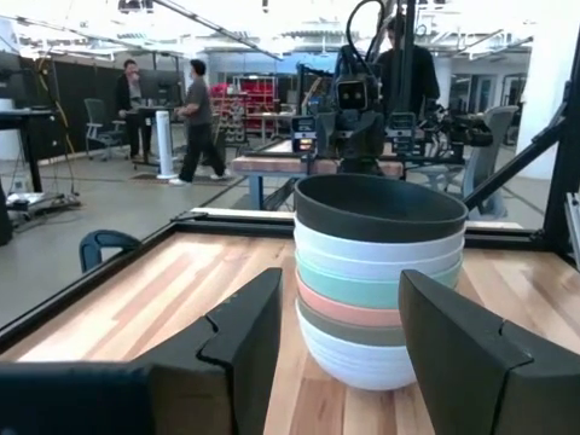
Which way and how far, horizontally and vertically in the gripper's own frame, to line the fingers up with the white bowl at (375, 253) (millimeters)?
right 36, down 65
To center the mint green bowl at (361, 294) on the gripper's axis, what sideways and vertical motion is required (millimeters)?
right 27, down 100
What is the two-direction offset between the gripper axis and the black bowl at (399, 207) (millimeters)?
right 78, down 68
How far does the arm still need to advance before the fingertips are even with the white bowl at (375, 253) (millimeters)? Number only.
166
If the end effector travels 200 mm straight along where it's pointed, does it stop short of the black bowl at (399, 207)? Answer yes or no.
Yes
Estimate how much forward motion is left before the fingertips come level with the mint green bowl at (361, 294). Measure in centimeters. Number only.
16.7
